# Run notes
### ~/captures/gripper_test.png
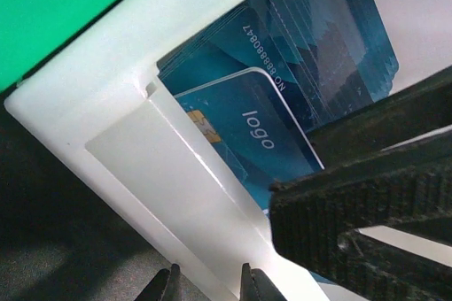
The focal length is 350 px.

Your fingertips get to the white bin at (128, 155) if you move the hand 0.7 inches left, 1.6 inches up and 0.2 inches back.
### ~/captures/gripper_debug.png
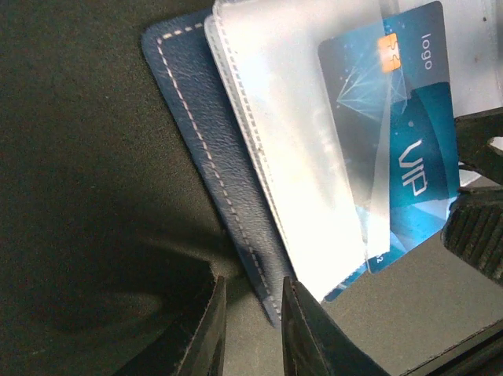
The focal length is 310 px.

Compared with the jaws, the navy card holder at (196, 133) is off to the left.
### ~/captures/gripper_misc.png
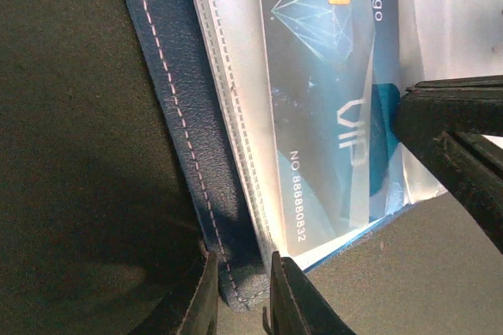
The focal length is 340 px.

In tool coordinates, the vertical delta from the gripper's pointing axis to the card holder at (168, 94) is 1.9 inches up.
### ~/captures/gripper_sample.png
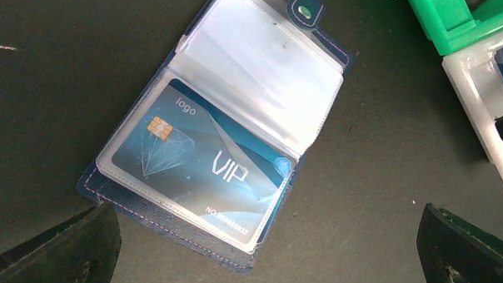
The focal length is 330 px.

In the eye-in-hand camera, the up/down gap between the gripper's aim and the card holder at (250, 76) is 0.3 inches up.
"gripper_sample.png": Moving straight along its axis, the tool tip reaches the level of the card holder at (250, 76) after 4.3 inches.
